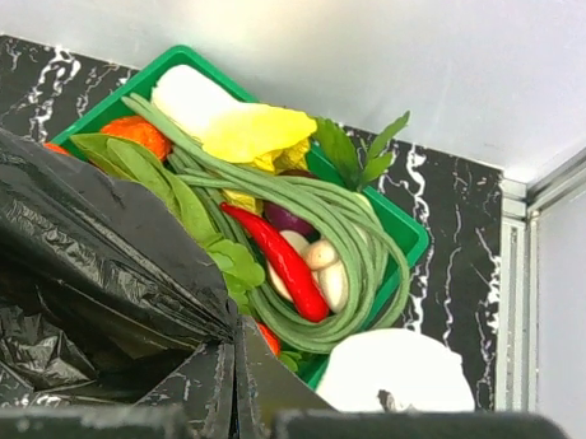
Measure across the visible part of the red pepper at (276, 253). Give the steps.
True size ≈ 13.6 cm
Edges: (244, 210), (324, 317)
Size in pixels = √((324 − 244)² + (317 − 210)²) = 134 px
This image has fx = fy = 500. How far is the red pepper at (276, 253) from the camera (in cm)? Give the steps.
Depth = focal length × true size / size in pixels = 500 × 13.6 / 134 = 50.7 cm
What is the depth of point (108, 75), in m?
0.636
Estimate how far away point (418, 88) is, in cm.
56.9
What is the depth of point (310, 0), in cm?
50.0
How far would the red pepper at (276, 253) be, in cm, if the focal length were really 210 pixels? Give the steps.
Depth = focal length × true size / size in pixels = 210 × 13.6 / 134 = 21.3 cm
